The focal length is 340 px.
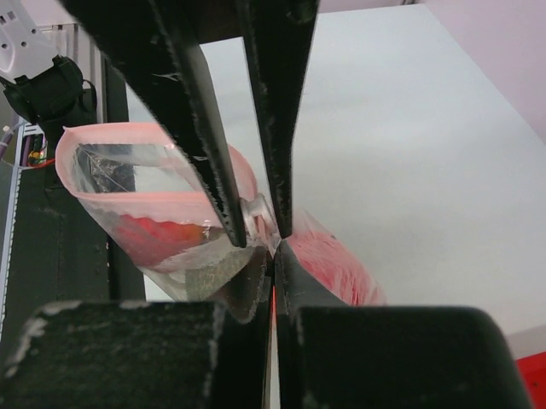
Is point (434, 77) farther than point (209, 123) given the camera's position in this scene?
Yes

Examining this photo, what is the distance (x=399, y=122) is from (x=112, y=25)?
58.9 cm

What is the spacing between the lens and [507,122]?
604 millimetres

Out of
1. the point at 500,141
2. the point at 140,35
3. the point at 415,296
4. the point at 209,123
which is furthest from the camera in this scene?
the point at 500,141

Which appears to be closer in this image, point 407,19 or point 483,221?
point 483,221

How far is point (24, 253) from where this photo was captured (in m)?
0.428

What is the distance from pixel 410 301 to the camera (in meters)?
0.426

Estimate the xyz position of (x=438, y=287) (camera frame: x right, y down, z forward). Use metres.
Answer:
(0.220, 0.118, 0.438)

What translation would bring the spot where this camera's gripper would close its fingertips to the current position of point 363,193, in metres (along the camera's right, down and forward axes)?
(0.136, -0.026, 0.358)

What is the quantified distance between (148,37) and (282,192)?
0.059 metres

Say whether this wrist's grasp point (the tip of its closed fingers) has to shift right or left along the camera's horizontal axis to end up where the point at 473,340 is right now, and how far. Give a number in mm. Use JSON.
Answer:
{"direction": "right", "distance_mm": 21}

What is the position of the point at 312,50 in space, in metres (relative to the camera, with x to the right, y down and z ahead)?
(0.078, -0.303, 0.680)

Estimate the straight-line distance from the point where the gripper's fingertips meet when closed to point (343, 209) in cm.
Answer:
35.7

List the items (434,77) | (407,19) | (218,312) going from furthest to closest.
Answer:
(407,19) > (434,77) > (218,312)

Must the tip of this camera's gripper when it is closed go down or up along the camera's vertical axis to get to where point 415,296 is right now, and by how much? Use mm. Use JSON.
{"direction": "down", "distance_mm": 110}

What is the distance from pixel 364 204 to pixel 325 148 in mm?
117

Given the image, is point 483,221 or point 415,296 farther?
point 483,221

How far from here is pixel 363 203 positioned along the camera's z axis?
499 mm

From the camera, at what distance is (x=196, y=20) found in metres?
0.111

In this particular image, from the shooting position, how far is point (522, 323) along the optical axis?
0.420 metres

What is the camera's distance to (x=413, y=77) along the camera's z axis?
0.657 metres

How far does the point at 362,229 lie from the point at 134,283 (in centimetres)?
31.7

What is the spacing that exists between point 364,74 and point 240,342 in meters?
0.686

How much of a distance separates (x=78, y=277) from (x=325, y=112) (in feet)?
1.501

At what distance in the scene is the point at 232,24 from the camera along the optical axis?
0.385ft

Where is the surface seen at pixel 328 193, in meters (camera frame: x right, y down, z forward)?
(0.082, -0.009, 0.504)

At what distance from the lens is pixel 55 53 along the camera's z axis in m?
0.410
